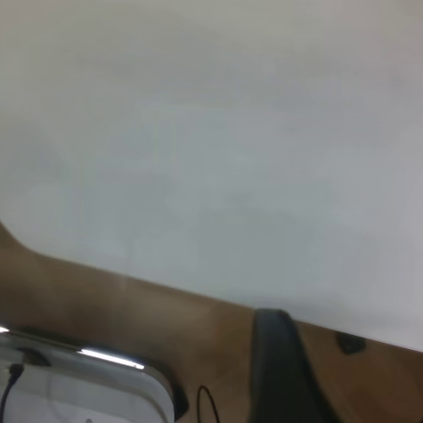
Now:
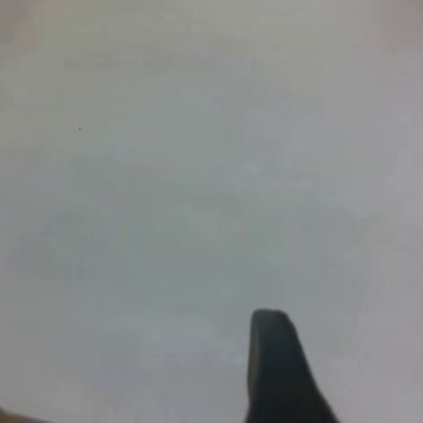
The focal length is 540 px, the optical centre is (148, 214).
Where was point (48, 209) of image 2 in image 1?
[62, 20]
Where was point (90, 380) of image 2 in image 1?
[119, 223]
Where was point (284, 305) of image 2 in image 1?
[342, 139]
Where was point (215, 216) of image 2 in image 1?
[266, 25]
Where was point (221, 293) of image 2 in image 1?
[268, 125]
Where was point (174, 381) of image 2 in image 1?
[209, 225]
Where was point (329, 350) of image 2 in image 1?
[388, 190]
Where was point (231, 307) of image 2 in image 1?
[278, 142]
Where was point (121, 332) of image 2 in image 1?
[152, 172]
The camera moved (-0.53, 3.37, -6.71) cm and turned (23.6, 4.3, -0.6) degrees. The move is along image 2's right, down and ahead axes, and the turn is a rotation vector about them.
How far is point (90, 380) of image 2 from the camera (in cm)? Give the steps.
Match in image 1: (119, 223)
Lens distortion: small
Without the rotation = (119, 223) rotated by (-23.6, -4.3, 0.6) degrees = (71, 461)
Shift in y = 461 − 380 = 81 px
Pixels from centre = 461 − 214 = 247 px
Depth = (focal length × move down − pixels from centre × move ahead) ÷ shift = (540 × 3.37 − 247 × (-6.71)) ÷ 81 = (1819.8 − (-1657.37)) ÷ 81 = 3477.17 ÷ 81 = 42.9 cm
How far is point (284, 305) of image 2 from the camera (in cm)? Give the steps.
Match in image 1: (342, 139)
Lens distortion: small
Without the rotation = (342, 139) rotated by (-23.6, -4.3, 0.6) degrees = (301, 367)
Shift in y = 367 − 305 = 62 px
Pixels from centre = 367 − 214 = 153 px
Depth = (focal length × move down − pixels from centre × move ahead) ÷ shift = (540 × 3.37 − 153 × (-6.71)) ÷ 62 = (1819.8 − (-1026.63)) ÷ 62 = 2846.43 ÷ 62 = 45.9 cm
